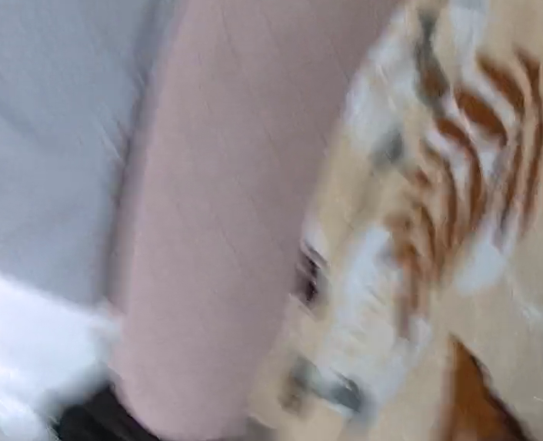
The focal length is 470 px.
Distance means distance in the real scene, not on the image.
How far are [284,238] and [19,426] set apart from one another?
0.902m

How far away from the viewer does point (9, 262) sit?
552 mm

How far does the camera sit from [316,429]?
1.008 feet

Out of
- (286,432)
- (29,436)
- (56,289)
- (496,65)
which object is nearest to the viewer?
(496,65)

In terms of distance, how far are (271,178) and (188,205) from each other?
7.7 cm

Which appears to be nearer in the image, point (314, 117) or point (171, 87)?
point (314, 117)

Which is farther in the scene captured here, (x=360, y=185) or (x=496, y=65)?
(x=360, y=185)

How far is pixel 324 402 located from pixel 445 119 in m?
0.199

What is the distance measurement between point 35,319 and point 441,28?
769mm

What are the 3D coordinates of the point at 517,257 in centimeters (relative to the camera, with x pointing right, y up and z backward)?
(9.3, -1.2, -16.3)

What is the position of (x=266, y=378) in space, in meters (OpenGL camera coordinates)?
(-0.007, -0.139, -0.405)

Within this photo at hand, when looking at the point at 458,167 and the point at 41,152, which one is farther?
the point at 41,152

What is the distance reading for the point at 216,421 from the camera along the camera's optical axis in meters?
0.442

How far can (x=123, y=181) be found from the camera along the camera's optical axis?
0.478 meters

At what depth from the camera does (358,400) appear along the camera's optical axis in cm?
26.8

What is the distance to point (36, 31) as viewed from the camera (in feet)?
1.404

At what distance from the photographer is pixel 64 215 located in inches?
19.93

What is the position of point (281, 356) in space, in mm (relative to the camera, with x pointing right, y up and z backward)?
(8, -115, -391)

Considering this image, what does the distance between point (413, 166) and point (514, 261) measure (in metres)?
0.112

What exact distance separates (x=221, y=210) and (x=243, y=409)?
0.652ft

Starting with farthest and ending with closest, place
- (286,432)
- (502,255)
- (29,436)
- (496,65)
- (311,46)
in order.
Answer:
(29,436) > (286,432) > (311,46) > (496,65) > (502,255)

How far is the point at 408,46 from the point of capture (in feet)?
0.886

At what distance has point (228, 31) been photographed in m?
0.320
